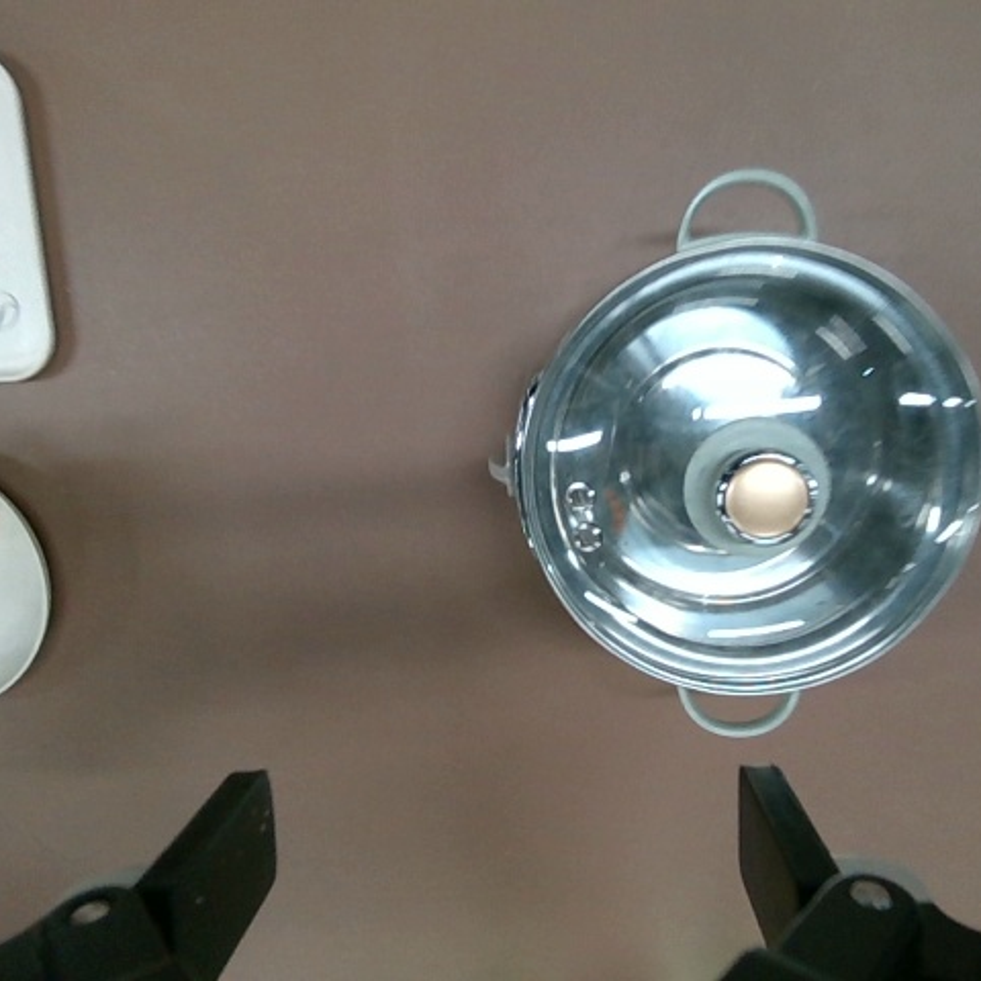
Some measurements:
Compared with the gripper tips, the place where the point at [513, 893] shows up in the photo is lower.
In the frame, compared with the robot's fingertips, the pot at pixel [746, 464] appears higher.
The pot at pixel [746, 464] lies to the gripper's right.
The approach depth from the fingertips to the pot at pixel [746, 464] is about 209 millimetres.
